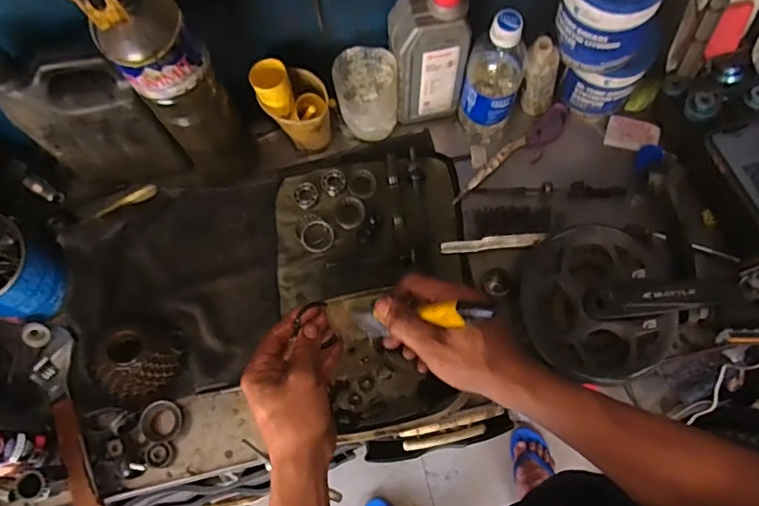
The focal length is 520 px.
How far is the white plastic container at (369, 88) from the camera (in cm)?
62.0
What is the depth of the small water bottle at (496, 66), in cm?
60.0
